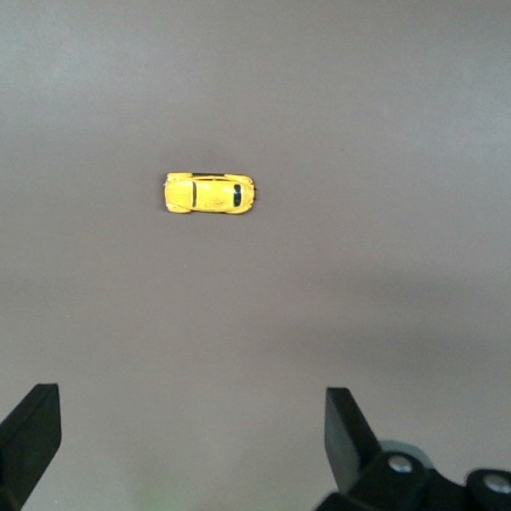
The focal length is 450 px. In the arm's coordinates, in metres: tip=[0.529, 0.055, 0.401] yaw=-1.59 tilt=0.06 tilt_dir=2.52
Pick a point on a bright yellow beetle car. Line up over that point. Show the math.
Bright yellow beetle car: at (188, 190)
Going straight down, the gripper lands at: (224, 227)
Error right in the picture ~ -0.040 m
Error up in the picture ~ 0.049 m
Picture right, in the arm's axes = (cos(yaw), sin(yaw)) = (cos(-1.59), sin(-1.59)) = (-0.019, -1.000)
Picture up, in the arm's axes = (-sin(yaw), cos(yaw)) = (1.000, -0.019)
Move = error right * picture right + error up * picture up = -0.040 * (-0.019, -1.000) + 0.049 * (1.000, -0.019) = (0.050, 0.039) m
New position = tip + move = (0.529, 0.055) + (0.050, 0.039) = (0.579, 0.094) m
Distance to move = sqrt(0.050**2 + 0.039**2) = 0.063 m
Lined up before the move (within 0.02 m)? 0.063 >= 0.02, so no
